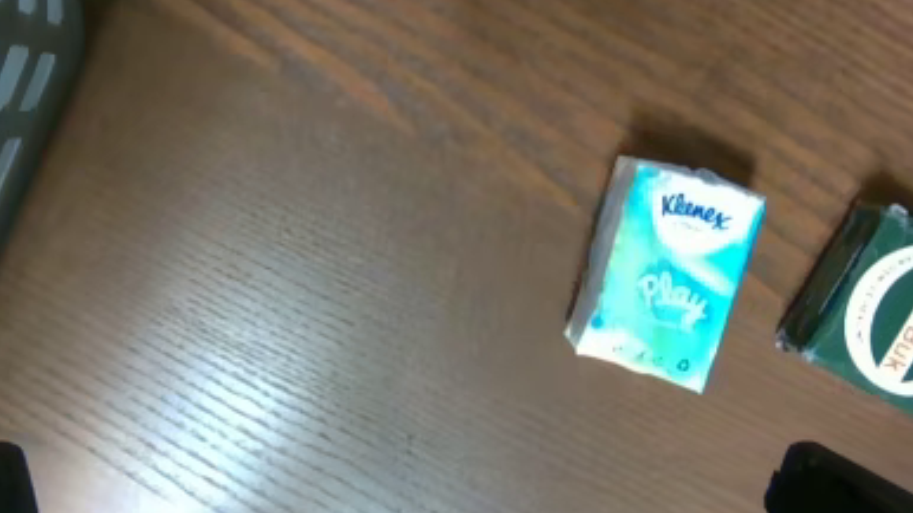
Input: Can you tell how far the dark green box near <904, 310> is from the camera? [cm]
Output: Approximately 27.7 cm
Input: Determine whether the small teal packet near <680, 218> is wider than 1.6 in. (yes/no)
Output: Yes
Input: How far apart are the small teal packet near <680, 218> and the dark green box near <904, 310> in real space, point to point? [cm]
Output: Approximately 9.0 cm
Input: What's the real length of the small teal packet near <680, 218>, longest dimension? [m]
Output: Approximately 0.075 m
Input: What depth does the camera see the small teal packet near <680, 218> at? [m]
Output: Approximately 0.273 m
